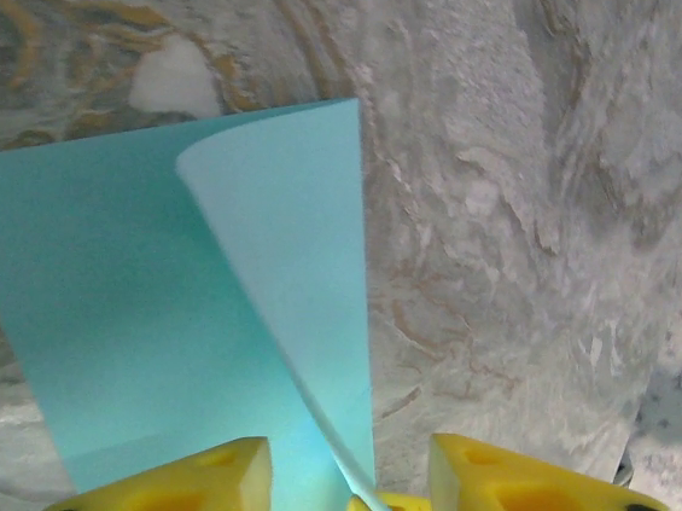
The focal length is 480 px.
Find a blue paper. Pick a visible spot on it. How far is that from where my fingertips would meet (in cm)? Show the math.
Where the fingertips would meet: at (347, 460), depth ~ 9.3 cm
Blue paper: at (150, 359), depth ~ 11.7 cm
Forward = object depth - fingertip depth = 11.7 - 9.3 = 2.4 cm
Right of the fingertips ~ -4.8 cm
Down from the fingertips ~ -1.6 cm
Straight-line distance = sqrt(forward**2 + right**2 + down**2) = sqrt(2.4**2 + (-4.8)**2 + (-1.6)**2) = 5.6 cm
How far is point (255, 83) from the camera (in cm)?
11.6
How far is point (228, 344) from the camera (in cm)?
13.0
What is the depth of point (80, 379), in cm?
10.8
